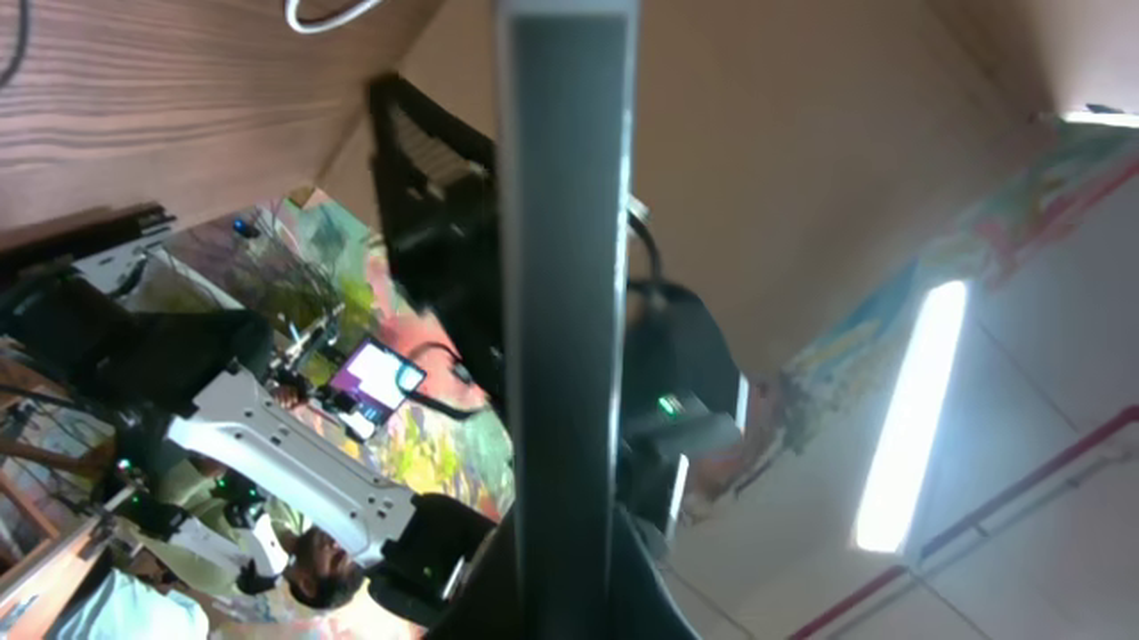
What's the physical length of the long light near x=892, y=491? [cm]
102.5cm

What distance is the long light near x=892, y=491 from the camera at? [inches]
80.3in

